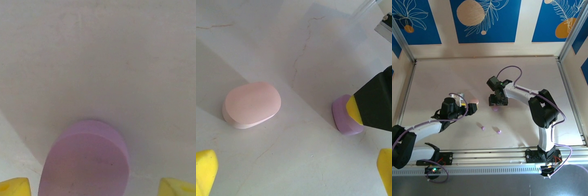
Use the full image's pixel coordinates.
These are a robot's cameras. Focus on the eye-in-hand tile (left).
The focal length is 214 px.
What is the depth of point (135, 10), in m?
0.098
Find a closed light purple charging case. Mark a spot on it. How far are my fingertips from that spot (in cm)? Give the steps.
Where the fingertips would meet: at (94, 188), depth ≈ 9.4 cm
Closed light purple charging case: at (84, 183), depth ≈ 9.5 cm
Ahead = object depth - fingertip depth = 9.5 - 9.4 = 0.1 cm
Right of the fingertips ≈ -0.4 cm
Down from the fingertips ≈ -0.2 cm
Straight-line distance = sqrt(ahead^2 + right^2 + down^2) = sqrt(0.1^2 + (-0.4)^2 + (-0.2)^2) = 0.5 cm
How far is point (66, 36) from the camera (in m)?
0.105
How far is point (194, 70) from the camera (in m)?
0.103
